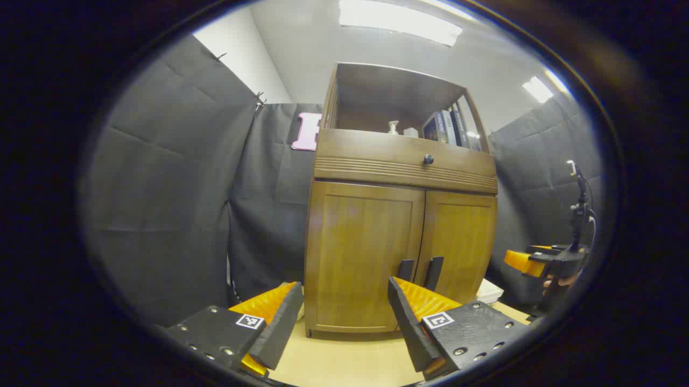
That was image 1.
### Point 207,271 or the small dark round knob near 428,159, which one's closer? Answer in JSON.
{"answer": "small dark round knob near 428,159"}

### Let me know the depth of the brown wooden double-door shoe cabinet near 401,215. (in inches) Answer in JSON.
{"answer_in": 16.8}

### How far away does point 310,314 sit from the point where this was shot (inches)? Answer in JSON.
{"answer_in": 15.5}

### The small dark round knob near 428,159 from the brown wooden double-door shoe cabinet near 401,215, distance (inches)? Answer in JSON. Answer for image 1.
{"answer_in": 7.4}

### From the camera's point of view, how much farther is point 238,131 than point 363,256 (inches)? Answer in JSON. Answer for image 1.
{"answer_in": 21.9}

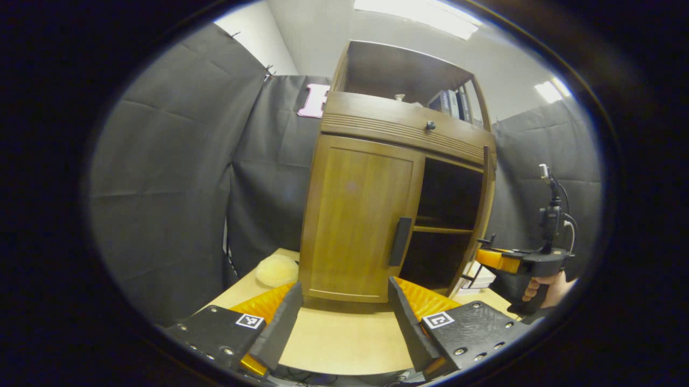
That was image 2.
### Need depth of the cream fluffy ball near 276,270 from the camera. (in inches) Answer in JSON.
{"answer_in": 23.0}

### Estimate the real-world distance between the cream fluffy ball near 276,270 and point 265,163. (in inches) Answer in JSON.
{"answer_in": 27.8}

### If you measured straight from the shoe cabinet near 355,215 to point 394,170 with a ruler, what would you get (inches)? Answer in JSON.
{"answer_in": 6.5}

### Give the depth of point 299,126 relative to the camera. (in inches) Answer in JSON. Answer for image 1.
{"answer_in": 45.3}

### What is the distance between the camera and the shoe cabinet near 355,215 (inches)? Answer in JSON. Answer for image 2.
{"answer_in": 17.0}

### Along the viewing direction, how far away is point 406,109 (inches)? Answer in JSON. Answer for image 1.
{"answer_in": 31.9}

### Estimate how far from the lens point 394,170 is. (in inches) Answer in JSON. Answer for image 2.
{"answer_in": 16.7}

